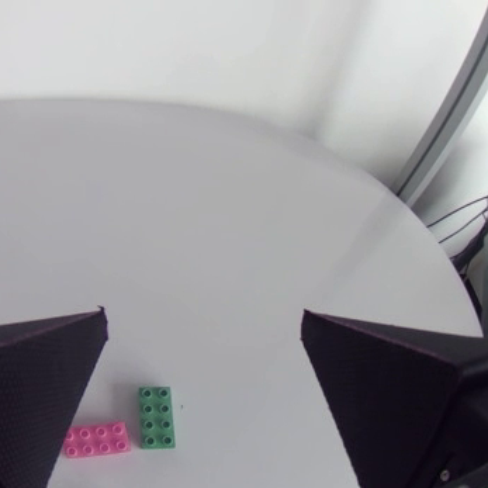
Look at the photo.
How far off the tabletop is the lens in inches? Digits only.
13.2

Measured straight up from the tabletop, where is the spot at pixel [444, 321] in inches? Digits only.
0.0

